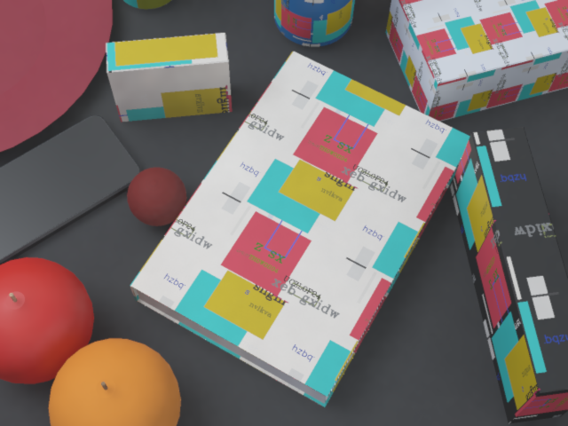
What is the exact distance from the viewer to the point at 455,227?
0.687 metres

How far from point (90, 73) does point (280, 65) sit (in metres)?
0.151

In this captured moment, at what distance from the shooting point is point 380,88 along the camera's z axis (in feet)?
2.425

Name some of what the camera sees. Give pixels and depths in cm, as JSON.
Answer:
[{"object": "book", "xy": [303, 225], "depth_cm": 65.3}]

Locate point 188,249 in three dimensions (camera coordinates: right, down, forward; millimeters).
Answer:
(-67, 26, 644)

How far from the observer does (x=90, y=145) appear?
2.307ft

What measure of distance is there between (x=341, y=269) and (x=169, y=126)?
7.33 inches

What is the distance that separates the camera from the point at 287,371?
608 mm

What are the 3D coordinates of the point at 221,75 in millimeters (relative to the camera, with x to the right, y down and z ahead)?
(-46, -101, 680)

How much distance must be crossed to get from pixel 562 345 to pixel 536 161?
19.4cm

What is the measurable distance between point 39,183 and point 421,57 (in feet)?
0.986

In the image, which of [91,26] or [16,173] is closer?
[16,173]

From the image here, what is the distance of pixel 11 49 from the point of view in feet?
2.447

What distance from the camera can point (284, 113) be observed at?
2.275ft

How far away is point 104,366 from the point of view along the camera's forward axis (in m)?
0.561

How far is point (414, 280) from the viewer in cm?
66.8

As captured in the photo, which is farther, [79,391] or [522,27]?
[522,27]

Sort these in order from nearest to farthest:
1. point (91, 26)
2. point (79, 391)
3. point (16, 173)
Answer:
point (79, 391), point (16, 173), point (91, 26)
